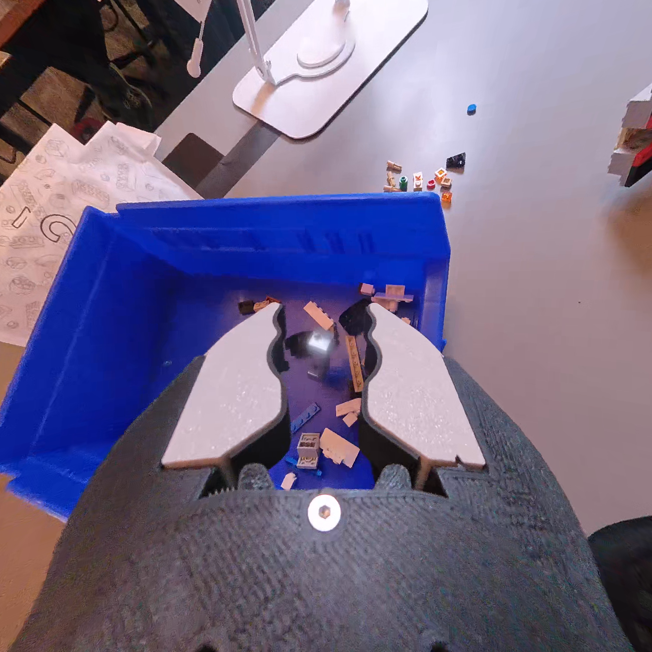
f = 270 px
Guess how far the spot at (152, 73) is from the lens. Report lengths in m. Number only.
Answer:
1.769
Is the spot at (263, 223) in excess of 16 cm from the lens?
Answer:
yes
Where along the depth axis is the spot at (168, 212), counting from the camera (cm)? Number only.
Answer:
21.0
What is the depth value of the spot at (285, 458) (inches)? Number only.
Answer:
8.9
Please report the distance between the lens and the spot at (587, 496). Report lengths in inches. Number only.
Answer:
6.9
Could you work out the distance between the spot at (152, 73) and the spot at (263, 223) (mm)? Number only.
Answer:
2462
